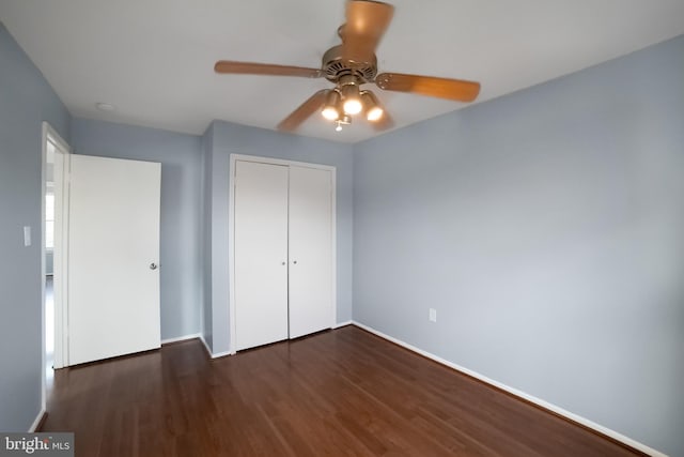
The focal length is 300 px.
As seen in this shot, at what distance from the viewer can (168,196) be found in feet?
11.1

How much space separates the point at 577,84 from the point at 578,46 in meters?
0.35

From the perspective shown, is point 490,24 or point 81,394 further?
point 81,394

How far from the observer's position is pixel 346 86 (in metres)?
1.54

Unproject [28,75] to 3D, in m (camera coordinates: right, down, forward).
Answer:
(-1.92, -0.93, 1.84)

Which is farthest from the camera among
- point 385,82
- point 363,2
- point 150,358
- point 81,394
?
point 150,358

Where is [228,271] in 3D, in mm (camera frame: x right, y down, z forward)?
(-1160, 436, 3078)

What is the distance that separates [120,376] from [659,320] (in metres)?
3.93

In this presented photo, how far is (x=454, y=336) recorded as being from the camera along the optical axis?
9.07 ft

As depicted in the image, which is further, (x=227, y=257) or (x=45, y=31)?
(x=227, y=257)

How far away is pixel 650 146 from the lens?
68.9 inches

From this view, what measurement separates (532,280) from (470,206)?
0.76 meters

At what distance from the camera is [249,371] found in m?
2.73

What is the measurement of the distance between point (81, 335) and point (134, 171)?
63.8 inches

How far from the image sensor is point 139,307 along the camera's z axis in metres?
3.07

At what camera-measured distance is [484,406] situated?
221 centimetres

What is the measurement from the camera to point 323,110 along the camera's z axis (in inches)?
64.8

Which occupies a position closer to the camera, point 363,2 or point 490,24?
point 363,2

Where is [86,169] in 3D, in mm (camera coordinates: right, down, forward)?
(-2394, -550, 2824)

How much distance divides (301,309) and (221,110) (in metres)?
2.28

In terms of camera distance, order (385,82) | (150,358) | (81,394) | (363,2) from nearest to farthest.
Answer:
(363,2) → (385,82) → (81,394) → (150,358)

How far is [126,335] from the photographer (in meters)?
3.02

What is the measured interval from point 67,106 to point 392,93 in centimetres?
280
